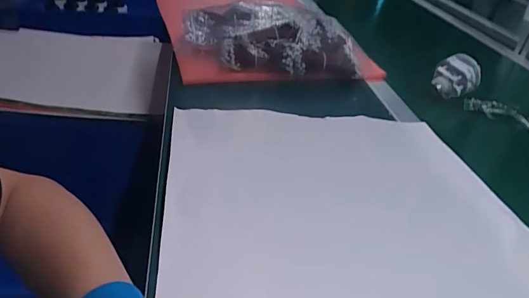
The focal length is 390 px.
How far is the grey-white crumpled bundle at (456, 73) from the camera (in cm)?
69.8
